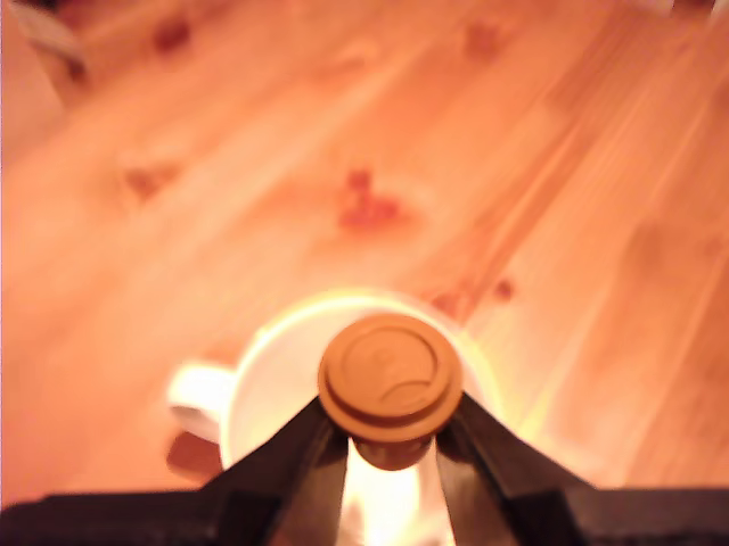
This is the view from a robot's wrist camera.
* **pixel 681,188 range from camera:** 0.31 metres
* **foreground pick, pixel 312,90 vs pixel 563,423:** pixel 563,423
* **pixel 51,180 z distance from camera:** 0.29 metres
